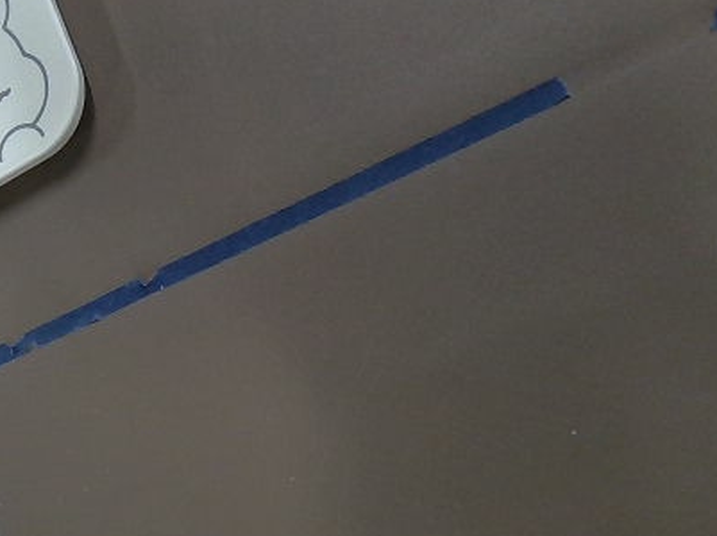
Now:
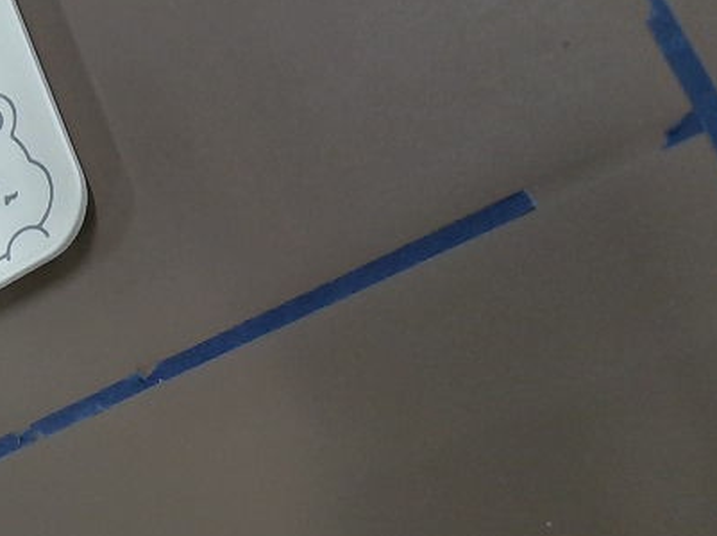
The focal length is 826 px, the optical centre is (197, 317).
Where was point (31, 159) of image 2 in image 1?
[25, 53]
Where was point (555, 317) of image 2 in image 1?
[586, 214]
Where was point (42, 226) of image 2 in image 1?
[36, 124]
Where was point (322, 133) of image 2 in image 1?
[340, 18]
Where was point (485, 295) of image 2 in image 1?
[512, 192]
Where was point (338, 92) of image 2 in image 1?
out of view
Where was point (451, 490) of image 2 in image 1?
[469, 399]
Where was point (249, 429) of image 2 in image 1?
[255, 337]
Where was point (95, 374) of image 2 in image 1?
[93, 281]
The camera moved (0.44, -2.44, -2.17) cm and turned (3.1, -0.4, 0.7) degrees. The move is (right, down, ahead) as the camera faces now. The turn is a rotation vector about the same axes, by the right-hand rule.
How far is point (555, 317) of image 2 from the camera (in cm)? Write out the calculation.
Match in image 1: (586, 214)
Lens distortion: small
Corrected for the turn = (586, 214) rotated by (-3.1, 0.4, -0.7) degrees = (590, 254)
Parallax in y = 254 − 317 = -63 px
Pixels from centre = 254 − 317 = -63 px
Depth = (focal length × move down − pixels from centre × move ahead) ÷ parallax = (826 × (-2.44) − (-63) × (-2.17)) ÷ (-63) = (-2015.44 − 136.71) ÷ (-63) = -2152.15 ÷ (-63) = 34.2 cm
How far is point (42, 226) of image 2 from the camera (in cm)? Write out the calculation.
Match in image 1: (36, 124)
Lens distortion: small
Corrected for the turn = (36, 124) rotated by (-3.1, 0.4, -0.7) degrees = (42, 173)
Parallax in y = 173 − 226 = -53 px
Pixels from centre = 173 − 317 = -144 px
Depth = (focal length × move down − pixels from centre × move ahead) ÷ parallax = (826 × (-2.44) − (-144) × (-2.17)) ÷ (-53) = (-2015.44 − 312.48) ÷ (-53) = -2327.92 ÷ (-53) = 43.9 cm
